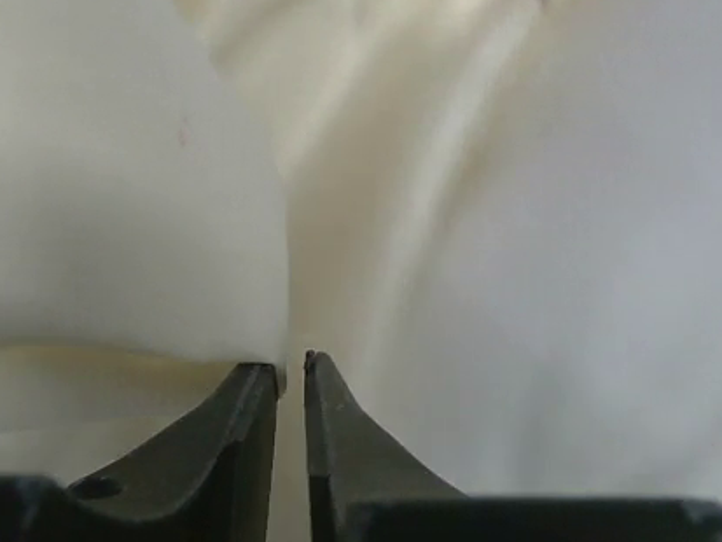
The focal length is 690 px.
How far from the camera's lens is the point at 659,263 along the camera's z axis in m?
0.193

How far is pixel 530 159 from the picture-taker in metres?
0.183

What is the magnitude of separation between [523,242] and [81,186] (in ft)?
0.360

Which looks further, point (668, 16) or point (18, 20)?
point (668, 16)

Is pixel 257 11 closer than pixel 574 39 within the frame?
Yes

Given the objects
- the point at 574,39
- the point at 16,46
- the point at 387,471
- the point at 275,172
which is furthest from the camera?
the point at 574,39

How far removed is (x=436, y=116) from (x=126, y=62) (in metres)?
0.075

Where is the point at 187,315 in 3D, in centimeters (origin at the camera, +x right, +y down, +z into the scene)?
(-4.0, 1.0, 15.7)

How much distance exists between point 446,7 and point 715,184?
91 mm

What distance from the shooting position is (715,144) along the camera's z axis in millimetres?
196

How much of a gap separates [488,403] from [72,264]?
4.29 inches

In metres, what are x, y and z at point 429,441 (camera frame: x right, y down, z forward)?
(0.017, 0.044, 0.178)

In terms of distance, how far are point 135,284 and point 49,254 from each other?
1.9 centimetres

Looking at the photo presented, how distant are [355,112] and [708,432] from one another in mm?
135

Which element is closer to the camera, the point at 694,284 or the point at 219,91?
the point at 219,91

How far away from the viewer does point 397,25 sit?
17.2 centimetres

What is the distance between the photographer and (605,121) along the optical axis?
0.188m

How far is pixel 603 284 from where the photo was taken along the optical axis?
18.8 centimetres

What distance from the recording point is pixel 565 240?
18.5cm

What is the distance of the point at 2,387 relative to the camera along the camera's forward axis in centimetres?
14.5

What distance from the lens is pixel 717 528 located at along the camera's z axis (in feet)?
0.112

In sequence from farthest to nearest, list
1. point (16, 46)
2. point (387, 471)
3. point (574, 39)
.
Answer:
point (574, 39)
point (16, 46)
point (387, 471)

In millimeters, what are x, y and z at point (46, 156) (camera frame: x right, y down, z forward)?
(-68, -25, 143)
